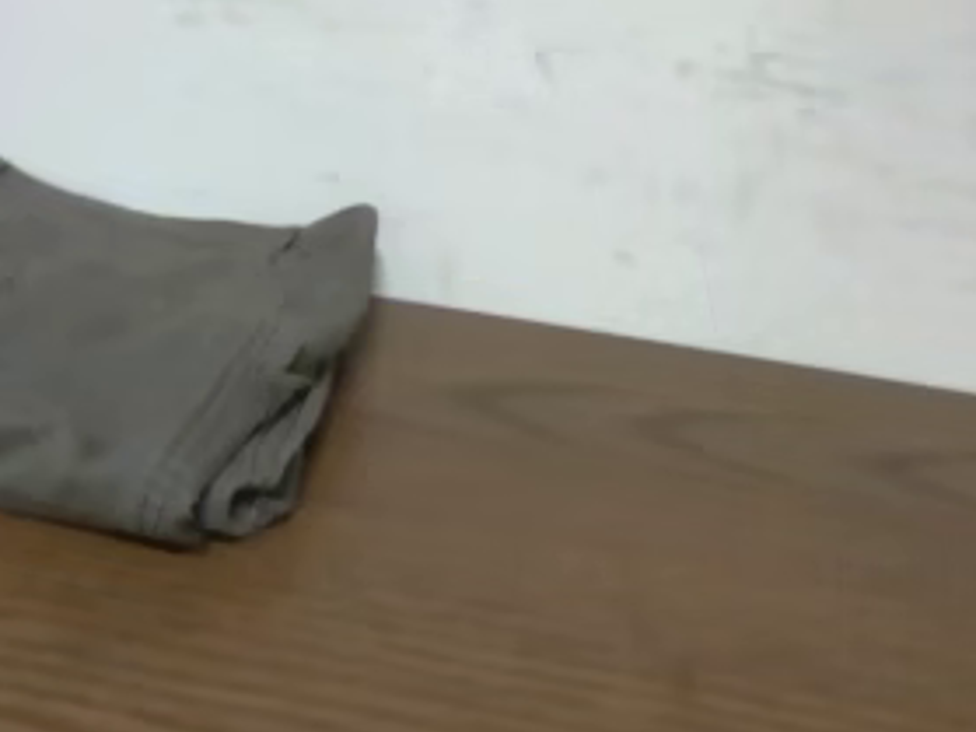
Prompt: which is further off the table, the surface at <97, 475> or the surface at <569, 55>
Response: the surface at <569, 55>

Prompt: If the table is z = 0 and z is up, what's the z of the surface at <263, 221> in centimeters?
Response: 3.0 centimetres

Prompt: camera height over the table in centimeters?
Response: 24.3 centimetres

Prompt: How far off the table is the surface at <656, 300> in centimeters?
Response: 2.4 centimetres

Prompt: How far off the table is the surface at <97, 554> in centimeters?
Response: 0.0 centimetres

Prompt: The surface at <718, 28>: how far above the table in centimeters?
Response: 15.9 centimetres

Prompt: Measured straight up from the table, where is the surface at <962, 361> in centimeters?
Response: 1.9 centimetres

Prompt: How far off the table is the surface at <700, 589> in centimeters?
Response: 0.0 centimetres

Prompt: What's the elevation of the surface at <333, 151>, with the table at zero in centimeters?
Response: 7.2 centimetres

